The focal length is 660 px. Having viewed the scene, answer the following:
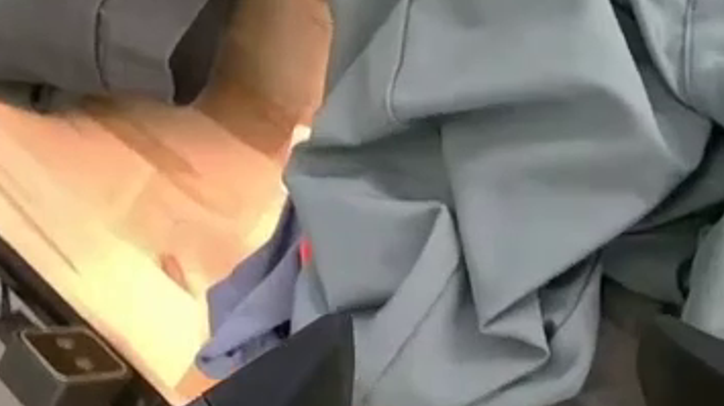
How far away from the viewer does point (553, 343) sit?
0.734ft

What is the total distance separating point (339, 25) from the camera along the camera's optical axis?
293 mm

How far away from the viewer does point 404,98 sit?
0.838 ft

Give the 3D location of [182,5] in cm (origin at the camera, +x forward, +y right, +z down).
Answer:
(33.4, -8.5, -9.5)

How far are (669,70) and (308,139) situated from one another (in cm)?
14.8

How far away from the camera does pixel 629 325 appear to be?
0.829 ft

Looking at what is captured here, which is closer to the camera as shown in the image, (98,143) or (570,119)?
(570,119)

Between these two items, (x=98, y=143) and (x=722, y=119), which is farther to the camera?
(x=98, y=143)

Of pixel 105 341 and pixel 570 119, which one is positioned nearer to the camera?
pixel 570 119

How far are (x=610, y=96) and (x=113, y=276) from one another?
0.311 m

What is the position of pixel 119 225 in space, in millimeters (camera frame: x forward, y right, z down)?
(414, -144, 14)

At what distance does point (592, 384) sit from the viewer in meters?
0.252

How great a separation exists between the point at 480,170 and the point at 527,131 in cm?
2.2

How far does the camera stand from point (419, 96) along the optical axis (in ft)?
0.827

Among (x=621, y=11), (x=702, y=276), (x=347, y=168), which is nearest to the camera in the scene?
(x=702, y=276)

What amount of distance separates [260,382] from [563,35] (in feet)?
0.608

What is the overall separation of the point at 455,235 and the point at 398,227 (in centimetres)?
2.4

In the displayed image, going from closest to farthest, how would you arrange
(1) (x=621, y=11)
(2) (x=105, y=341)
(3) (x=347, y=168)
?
(1) (x=621, y=11) < (3) (x=347, y=168) < (2) (x=105, y=341)

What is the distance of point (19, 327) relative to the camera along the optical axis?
1.239ft

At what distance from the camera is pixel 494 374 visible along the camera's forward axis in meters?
0.223

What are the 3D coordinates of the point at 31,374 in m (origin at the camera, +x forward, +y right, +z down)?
(0.345, -0.163, 0.086)

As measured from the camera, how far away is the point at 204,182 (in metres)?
0.393

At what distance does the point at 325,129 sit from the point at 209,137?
13.7cm
